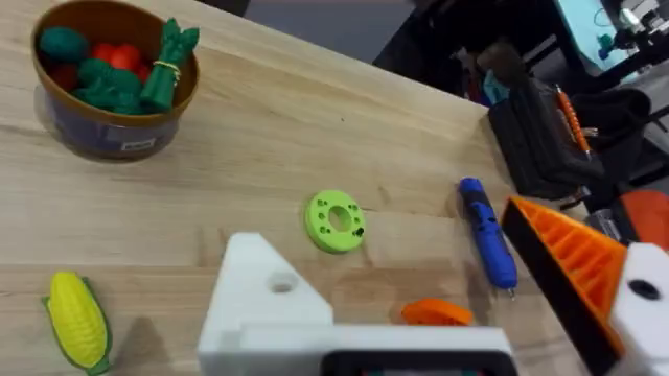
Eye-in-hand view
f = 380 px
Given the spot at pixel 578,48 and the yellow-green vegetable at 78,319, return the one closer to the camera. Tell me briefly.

The yellow-green vegetable at 78,319 sits closer.

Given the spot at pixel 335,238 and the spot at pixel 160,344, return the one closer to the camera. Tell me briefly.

The spot at pixel 160,344 sits closer.

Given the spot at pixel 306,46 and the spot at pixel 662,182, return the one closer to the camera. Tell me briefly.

The spot at pixel 306,46 sits closer.

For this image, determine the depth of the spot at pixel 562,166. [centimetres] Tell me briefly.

About 76.1 cm from the camera.

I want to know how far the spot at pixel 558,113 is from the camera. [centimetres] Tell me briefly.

Approximately 83.4 cm.

